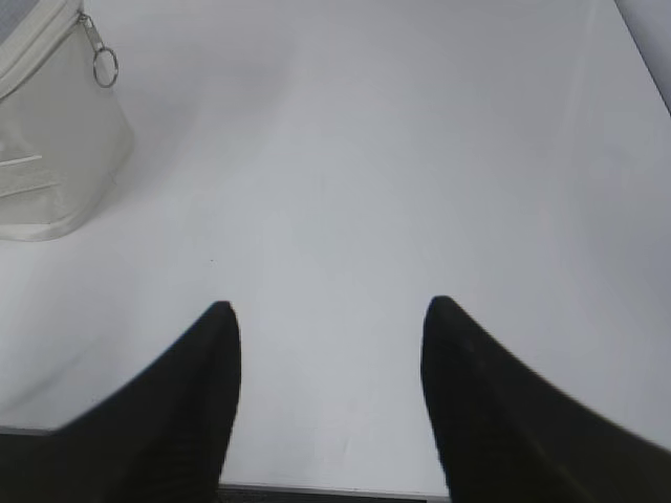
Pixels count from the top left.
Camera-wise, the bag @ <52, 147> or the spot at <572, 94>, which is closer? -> The bag @ <52, 147>.
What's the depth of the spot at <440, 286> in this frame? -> Approx. 14.8 in.
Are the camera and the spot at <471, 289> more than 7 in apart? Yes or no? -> Yes.
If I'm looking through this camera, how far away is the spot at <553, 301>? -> Approx. 14.4 in.
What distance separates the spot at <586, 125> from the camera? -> Approx. 18.4 in.
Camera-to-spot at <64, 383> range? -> Approx. 13.5 in.
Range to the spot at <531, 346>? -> Approx. 13.7 in.
